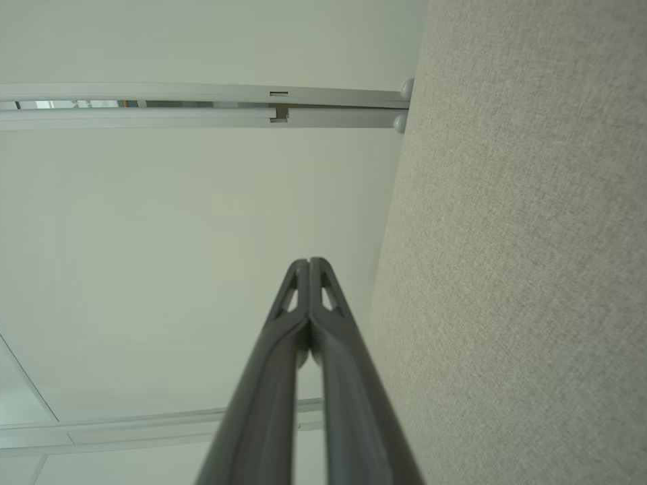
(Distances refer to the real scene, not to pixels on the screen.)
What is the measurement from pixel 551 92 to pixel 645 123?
0.189 ft

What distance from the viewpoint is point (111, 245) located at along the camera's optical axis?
30.28 inches

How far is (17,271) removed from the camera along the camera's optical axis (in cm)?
76.1

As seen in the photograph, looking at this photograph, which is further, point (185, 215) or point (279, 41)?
point (185, 215)

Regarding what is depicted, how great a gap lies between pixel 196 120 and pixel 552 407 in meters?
0.693

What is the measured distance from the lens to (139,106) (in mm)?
625

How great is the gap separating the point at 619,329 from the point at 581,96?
0.116 metres

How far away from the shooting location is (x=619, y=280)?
0.160 meters

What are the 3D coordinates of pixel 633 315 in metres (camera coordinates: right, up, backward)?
(0.138, -0.033, -0.155)

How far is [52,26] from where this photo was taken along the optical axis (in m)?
0.528

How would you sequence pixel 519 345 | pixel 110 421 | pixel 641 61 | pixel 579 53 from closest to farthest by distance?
pixel 641 61 → pixel 579 53 → pixel 519 345 → pixel 110 421

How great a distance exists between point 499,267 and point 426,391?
0.552 ft

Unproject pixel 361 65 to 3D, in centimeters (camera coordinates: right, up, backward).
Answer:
(7.2, 34.6, -65.1)

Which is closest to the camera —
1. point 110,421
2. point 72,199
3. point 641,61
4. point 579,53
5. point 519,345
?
point 641,61

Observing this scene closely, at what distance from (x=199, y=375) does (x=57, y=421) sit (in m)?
0.578

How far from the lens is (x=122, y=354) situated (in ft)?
3.176

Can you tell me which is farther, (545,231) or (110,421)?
(110,421)

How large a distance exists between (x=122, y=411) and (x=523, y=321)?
1344mm

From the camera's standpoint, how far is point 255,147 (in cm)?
70.5

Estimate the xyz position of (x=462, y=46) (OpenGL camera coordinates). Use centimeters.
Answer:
(11.3, 16.1, -27.7)

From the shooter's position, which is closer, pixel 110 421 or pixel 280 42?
pixel 280 42

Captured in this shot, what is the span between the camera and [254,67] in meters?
0.621

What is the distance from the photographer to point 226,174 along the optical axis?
726mm
